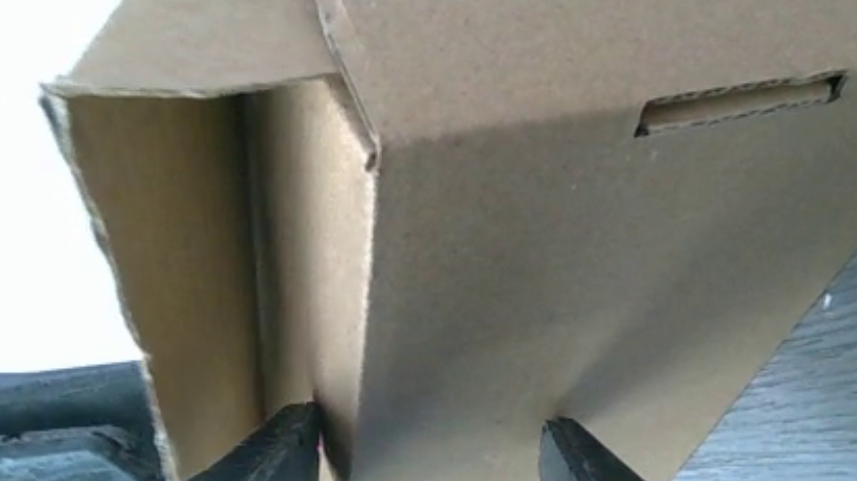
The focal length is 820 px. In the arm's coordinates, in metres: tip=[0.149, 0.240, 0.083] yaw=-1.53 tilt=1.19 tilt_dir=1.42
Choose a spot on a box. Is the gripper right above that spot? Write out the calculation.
Box: at (461, 153)
Where the gripper would land: (747, 344)
Gap right in the picture ≈ 0.031 m (measured parallel to the ground, though from here the point appears left of the landing spot)
Gap up in the picture ≈ 0.073 m
Picture right, in the arm's axes = (cos(yaw), sin(yaw)) = (cos(-1.53), sin(-1.53)) = (0.041, -0.999)
Picture up, in the arm's axes = (-sin(yaw), cos(yaw)) = (0.999, 0.041)
Move = gap right · picture right + gap up · picture up = 0.031 · (0.041, -0.999) + 0.073 · (0.999, 0.041) = (0.074, -0.028) m
Goal = tip + move = (0.149, 0.240) + (0.074, -0.028) = (0.223, 0.212) m
Distance to move = √(0.074² + (-0.028)²) = 0.079 m
Lined up (within 0.02 m)? 0.079 ≥ 0.02, so no
